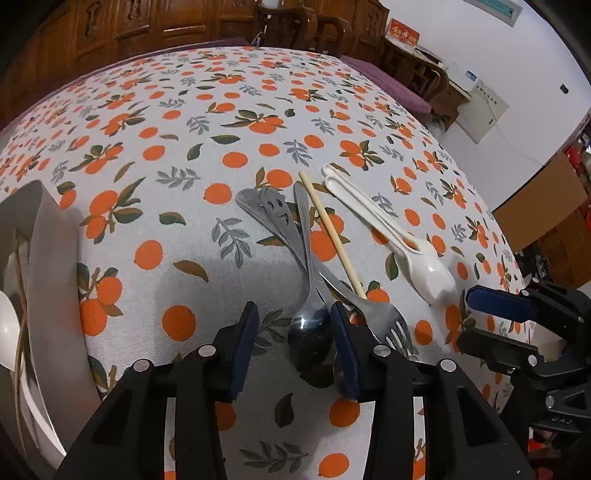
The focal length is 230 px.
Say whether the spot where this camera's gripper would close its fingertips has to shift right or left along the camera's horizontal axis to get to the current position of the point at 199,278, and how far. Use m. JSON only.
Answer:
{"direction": "left", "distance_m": 0.058}

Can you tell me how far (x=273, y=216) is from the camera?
0.513 feet

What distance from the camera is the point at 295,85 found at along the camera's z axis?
0.926 ft

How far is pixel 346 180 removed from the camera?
0.192 metres

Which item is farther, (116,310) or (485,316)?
(485,316)

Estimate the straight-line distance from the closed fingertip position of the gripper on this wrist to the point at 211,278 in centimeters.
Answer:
5.4

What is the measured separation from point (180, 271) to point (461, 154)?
6.075ft

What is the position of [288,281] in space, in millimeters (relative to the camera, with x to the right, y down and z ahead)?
(-4, 19, 143)

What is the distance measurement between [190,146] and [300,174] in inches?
4.08

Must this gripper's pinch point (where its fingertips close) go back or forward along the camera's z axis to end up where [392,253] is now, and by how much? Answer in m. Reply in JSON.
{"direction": "forward", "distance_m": 0.045}

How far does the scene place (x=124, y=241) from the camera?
0.405 ft

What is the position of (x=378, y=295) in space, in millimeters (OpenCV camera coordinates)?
(60, 32, 155)

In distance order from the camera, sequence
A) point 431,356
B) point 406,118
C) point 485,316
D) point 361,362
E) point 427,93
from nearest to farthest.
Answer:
point 361,362 → point 431,356 → point 485,316 → point 406,118 → point 427,93

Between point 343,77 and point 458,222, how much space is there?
36.8 centimetres

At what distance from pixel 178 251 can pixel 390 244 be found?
16.1 centimetres

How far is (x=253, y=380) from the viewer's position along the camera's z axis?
4.37 inches

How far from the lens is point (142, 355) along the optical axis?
99mm

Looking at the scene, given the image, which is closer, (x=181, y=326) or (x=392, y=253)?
(x=181, y=326)

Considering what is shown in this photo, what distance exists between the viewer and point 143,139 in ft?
0.542

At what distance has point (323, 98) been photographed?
0.918ft

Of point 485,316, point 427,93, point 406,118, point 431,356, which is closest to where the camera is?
point 431,356

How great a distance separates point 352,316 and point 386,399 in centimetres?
8.6

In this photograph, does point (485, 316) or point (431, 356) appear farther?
point (485, 316)

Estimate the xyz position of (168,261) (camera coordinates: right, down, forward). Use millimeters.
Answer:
(-80, 6, 127)

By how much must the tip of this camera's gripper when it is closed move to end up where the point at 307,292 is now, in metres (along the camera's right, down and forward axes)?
(0.008, -0.009, 0.012)

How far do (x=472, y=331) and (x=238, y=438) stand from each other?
0.140 metres

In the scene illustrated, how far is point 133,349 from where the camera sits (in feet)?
0.322
